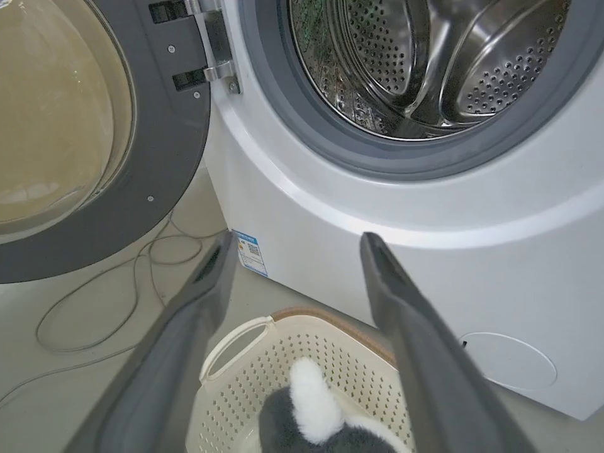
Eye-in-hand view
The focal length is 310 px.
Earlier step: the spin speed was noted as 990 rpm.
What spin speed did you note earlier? The spin speed I noted was 990 rpm.
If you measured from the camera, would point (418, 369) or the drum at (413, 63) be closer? point (418, 369)
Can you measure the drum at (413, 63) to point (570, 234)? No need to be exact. 19 inches
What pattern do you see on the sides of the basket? The basket's sides are covered with rows of small holes.
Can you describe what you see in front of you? A white front-loading washing machine stands with its round door swung open, showing an empty-looking metal drum. Below it, between my gripper's two grey fingers, a cream basket holds a dark grey and white fluffy item. A thin cable lies in loops on the pale floor to the left.
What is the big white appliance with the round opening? A front-loading washing machine
